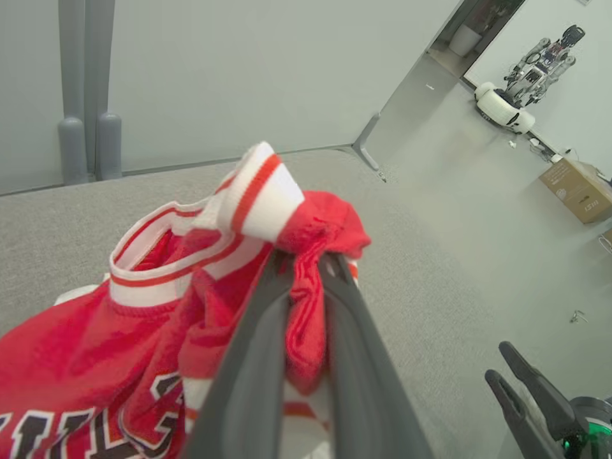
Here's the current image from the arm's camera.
[request] At what distance from the camera does point (588, 418) appear, in cm? Digits only.
[reply] 24.2
[request] How far is it from point (224, 90) over to point (554, 405), in cm? Digits only.
[reply] 73.2
[request] Give the depth of point (359, 81) relative to the camera. Report lengths in cm. Digits only.
[reply] 97.0
